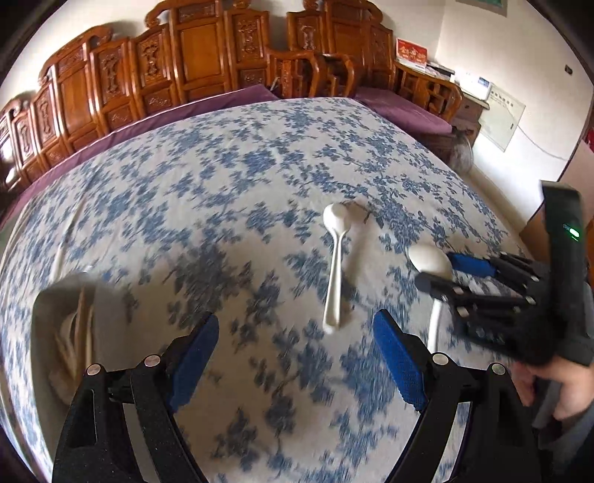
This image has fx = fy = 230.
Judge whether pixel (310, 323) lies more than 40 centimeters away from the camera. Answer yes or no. No.
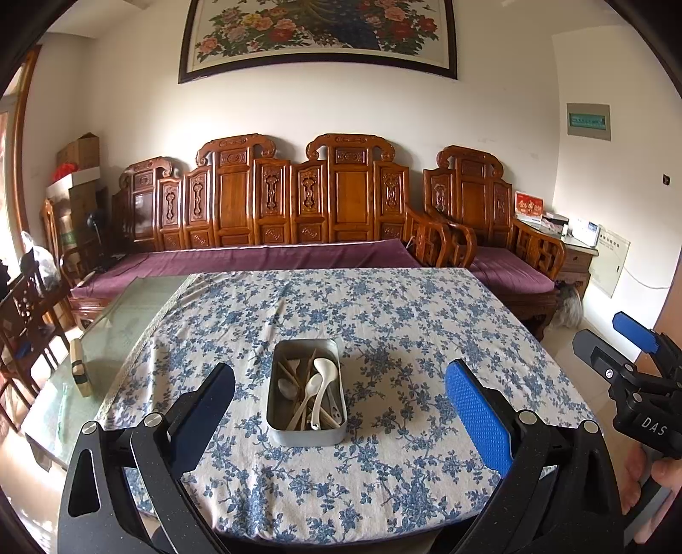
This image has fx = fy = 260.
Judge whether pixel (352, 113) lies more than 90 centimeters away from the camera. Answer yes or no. Yes.
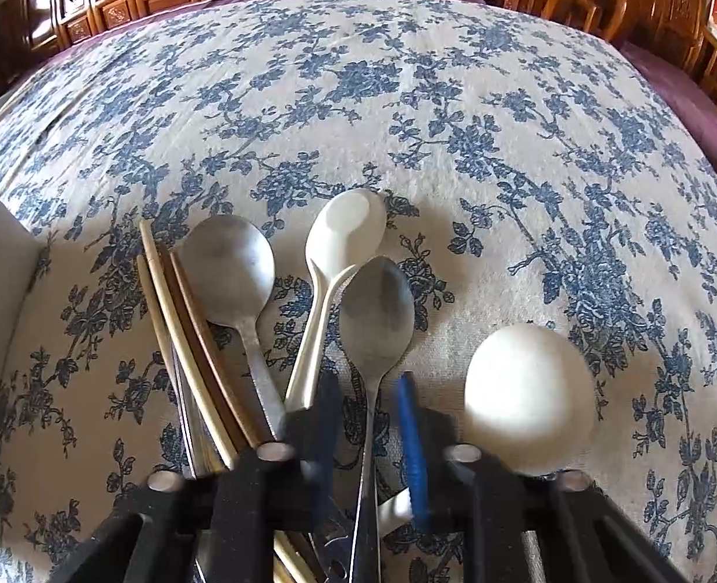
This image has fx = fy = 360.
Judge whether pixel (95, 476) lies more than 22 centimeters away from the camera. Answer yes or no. No.
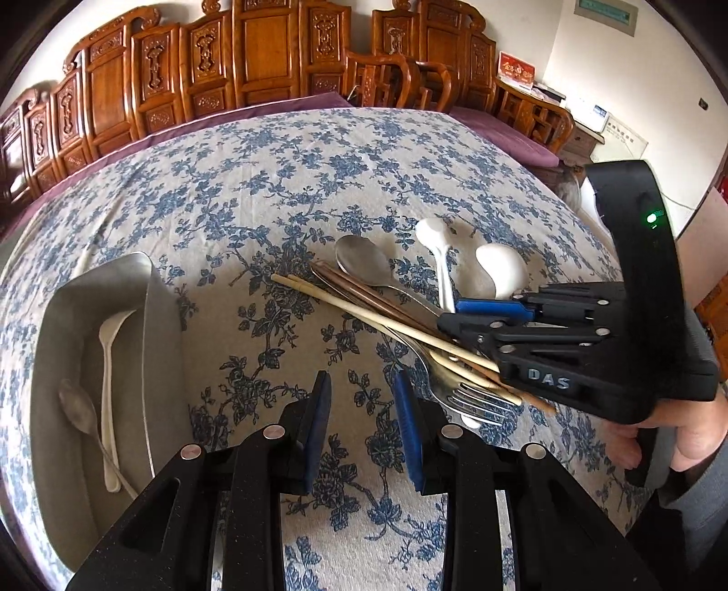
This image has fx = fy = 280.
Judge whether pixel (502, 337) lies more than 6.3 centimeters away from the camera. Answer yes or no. Yes.
